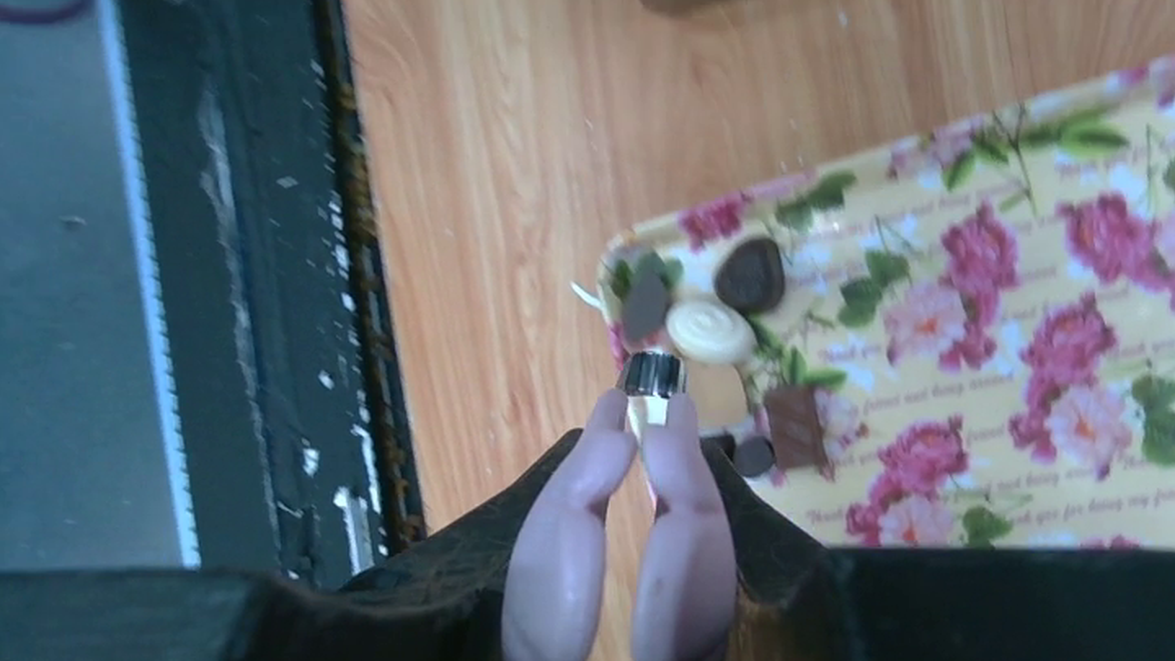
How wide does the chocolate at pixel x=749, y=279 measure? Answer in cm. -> 2.9 cm
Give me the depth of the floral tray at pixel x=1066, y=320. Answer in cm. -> 27.9 cm
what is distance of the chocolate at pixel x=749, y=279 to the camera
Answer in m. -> 0.292 m
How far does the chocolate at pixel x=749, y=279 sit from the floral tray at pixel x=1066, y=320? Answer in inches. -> 5.0 in
